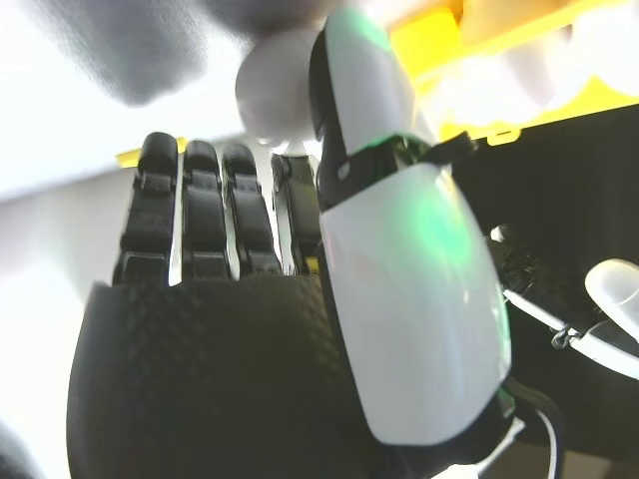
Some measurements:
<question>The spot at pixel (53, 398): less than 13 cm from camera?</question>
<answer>No.</answer>
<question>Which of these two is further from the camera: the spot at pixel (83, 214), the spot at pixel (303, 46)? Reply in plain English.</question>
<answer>the spot at pixel (83, 214)</answer>
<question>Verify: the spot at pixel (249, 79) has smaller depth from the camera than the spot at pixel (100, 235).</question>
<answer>Yes.</answer>
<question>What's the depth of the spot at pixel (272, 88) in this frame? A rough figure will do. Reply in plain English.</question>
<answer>Maybe 10 cm.</answer>
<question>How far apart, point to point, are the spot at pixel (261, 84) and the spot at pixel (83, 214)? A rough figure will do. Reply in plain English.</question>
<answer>Somewhere around 30 cm.</answer>
